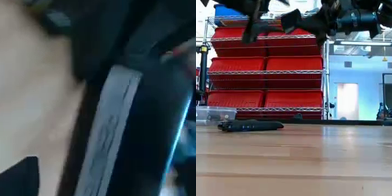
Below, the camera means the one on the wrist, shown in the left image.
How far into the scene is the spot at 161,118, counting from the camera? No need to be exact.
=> approximately 12 cm
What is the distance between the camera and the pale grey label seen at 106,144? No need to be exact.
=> approximately 12 cm
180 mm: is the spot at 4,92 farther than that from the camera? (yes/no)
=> yes
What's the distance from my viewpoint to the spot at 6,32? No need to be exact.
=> approximately 50 cm
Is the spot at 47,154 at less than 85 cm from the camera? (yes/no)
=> yes
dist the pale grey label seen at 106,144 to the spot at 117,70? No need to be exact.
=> approximately 3 cm
